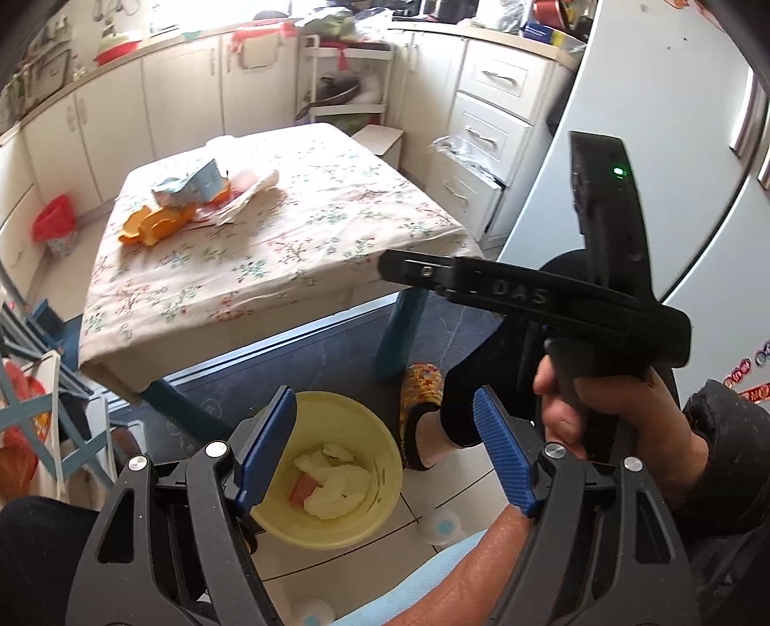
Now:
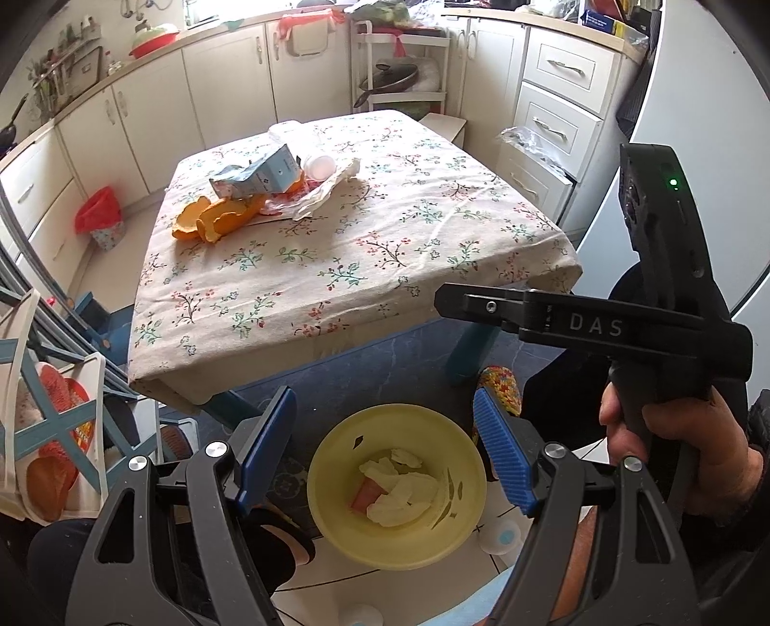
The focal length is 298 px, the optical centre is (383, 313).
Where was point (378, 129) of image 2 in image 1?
[305, 142]
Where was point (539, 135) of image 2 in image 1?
[471, 143]
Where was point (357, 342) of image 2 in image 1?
[263, 327]
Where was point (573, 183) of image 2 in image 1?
[502, 188]
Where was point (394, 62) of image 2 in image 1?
[338, 75]
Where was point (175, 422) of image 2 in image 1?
[125, 425]
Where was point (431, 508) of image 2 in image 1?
[366, 500]
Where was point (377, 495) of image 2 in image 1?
[313, 488]
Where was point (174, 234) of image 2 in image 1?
[121, 239]
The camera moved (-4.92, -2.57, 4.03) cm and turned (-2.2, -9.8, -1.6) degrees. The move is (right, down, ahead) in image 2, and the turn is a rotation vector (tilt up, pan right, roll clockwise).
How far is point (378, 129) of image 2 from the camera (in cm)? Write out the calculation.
Match in image 1: (305, 142)
Lens distortion: too large to triangulate
Depth ~ 49.0 cm
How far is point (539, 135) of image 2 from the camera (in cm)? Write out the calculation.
Match in image 1: (471, 143)
Lens distortion: too large to triangulate
Depth ~ 73.5 cm
